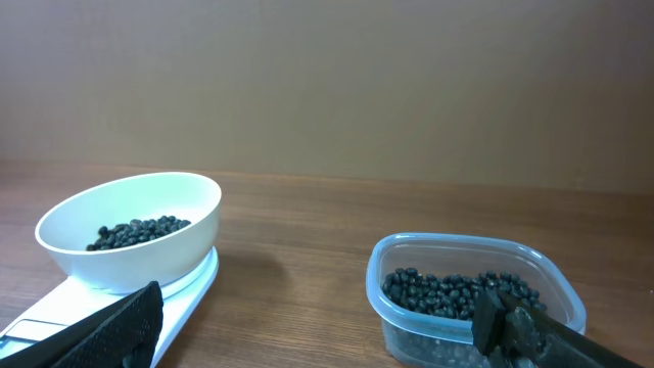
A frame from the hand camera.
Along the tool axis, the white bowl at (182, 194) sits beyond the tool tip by 29.5 centimetres.
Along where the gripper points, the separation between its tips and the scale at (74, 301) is 17.2 centimetres.
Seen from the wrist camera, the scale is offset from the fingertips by 24.7 centimetres left.
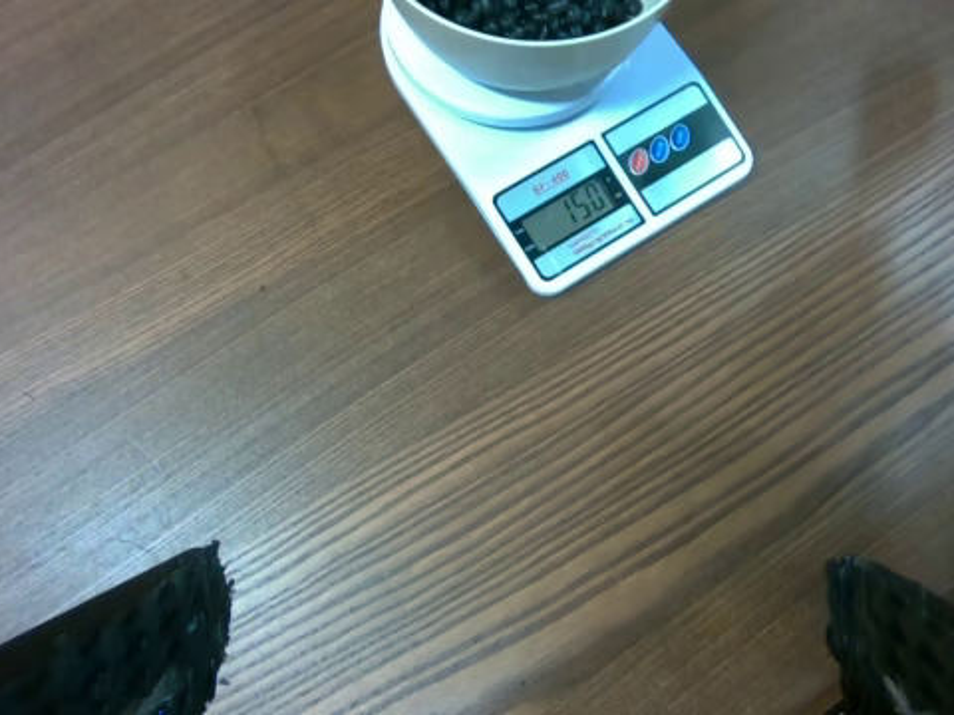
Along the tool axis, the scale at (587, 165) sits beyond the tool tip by 29.4 centimetres.
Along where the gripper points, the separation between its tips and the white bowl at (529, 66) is 25.2 centimetres.
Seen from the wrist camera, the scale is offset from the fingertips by 2.4 centimetres right.
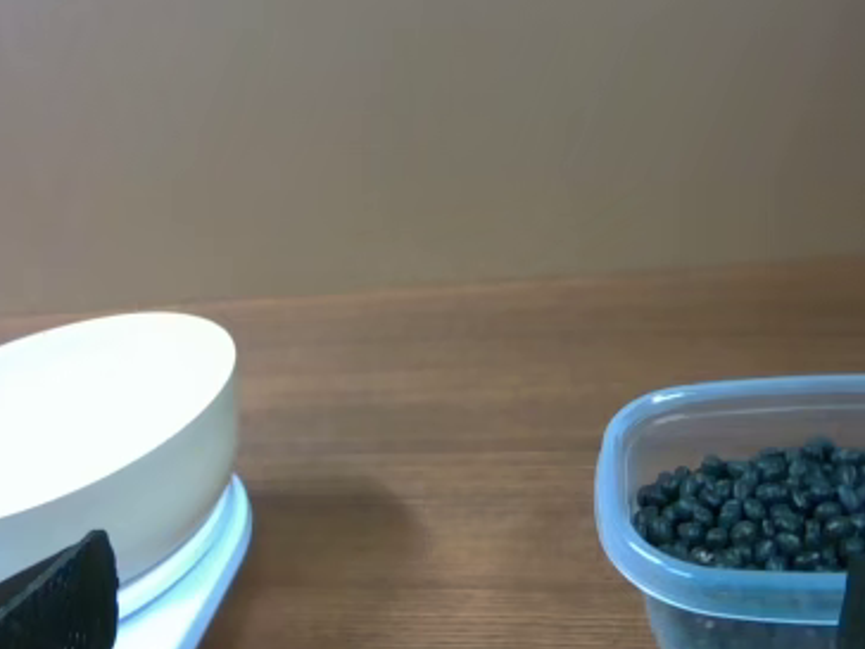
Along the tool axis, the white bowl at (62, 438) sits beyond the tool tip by 26.0 centimetres.
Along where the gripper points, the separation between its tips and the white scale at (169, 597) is 17.2 centimetres.
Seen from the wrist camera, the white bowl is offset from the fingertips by 22.5 centimetres left.
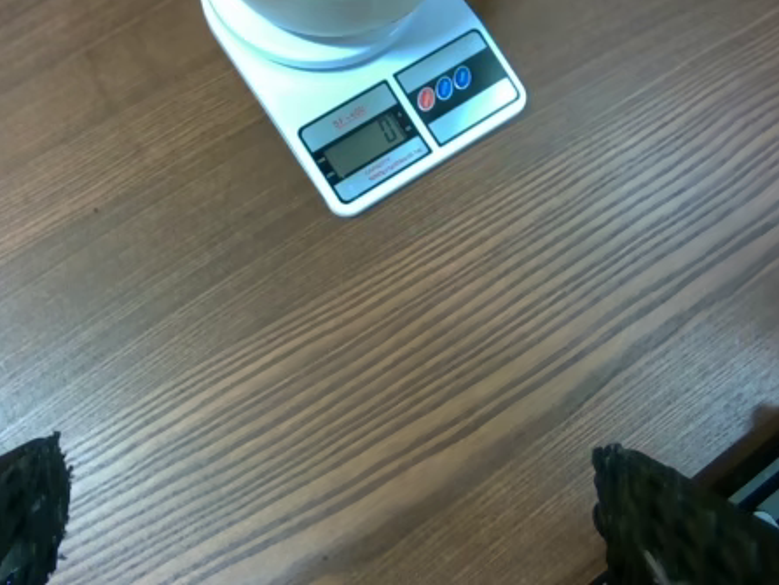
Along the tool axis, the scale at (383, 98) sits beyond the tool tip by 29.7 centimetres.
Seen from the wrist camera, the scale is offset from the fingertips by 2.5 centimetres right.
